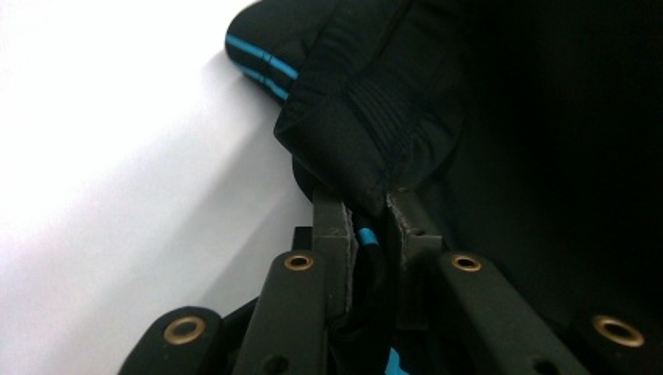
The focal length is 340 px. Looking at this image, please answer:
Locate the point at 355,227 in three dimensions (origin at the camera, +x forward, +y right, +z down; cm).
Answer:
(9.0, 0.6, 1.0)

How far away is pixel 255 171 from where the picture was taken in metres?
0.13

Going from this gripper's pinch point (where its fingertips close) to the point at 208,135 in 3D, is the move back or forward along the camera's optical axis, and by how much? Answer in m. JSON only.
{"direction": "forward", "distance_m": 0.023}

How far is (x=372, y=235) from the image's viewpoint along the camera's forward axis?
8.8 centimetres

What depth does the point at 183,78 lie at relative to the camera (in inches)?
5.76

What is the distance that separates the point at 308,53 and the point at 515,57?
118mm

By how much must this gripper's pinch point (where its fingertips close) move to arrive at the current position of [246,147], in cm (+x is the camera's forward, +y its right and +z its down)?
(2.3, -4.4, -2.4)

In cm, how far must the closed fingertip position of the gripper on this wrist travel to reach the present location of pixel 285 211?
3.0

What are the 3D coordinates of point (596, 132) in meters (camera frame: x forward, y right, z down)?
(0.158, 0.124, -0.026)

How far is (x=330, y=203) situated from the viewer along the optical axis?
9.1 centimetres

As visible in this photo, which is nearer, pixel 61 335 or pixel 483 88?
pixel 61 335

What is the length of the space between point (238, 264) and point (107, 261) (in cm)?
4.2

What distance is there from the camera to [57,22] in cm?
14.8

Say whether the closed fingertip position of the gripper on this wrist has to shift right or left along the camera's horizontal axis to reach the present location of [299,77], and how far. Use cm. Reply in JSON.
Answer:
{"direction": "left", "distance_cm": 1.9}

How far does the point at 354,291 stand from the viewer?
0.275 feet

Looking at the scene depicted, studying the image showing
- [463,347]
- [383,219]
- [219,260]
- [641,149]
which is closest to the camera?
[463,347]

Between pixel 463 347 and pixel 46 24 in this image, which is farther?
pixel 46 24

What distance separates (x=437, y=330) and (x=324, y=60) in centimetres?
8.1

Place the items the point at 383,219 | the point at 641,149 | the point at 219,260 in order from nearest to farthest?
1. the point at 383,219
2. the point at 219,260
3. the point at 641,149

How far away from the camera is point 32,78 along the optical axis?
0.13 m

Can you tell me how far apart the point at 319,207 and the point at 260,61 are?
55 millimetres

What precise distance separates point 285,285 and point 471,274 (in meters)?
0.04

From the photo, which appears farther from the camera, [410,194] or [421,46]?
[421,46]

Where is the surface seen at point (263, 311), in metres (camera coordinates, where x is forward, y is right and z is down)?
(0.056, -0.011, 0.021)

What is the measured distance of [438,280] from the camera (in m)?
0.07

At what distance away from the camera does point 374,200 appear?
9.0 centimetres
